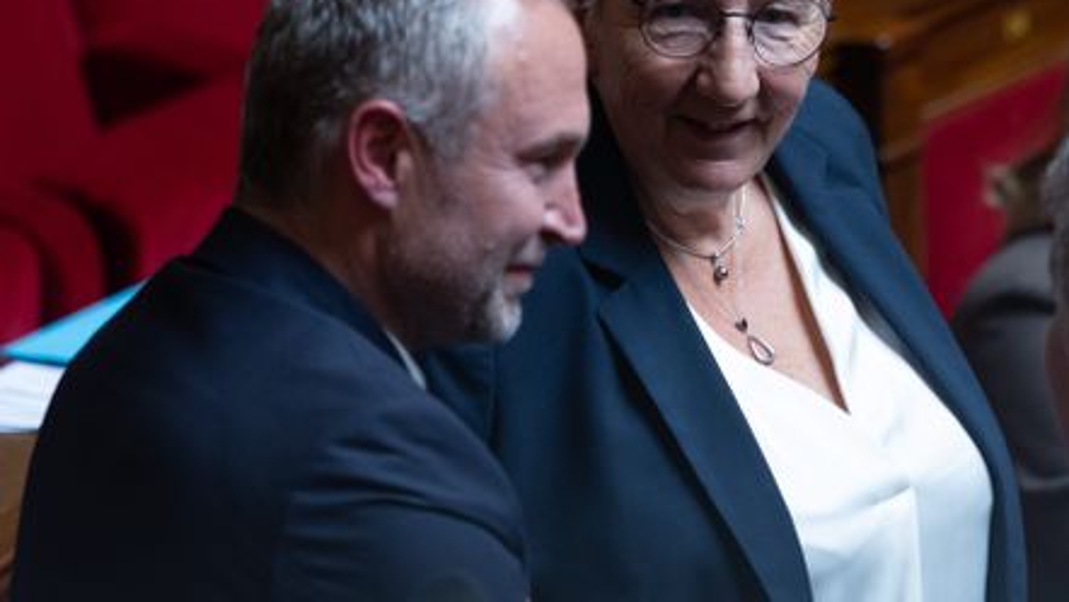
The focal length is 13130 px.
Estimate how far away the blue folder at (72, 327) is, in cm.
773.3
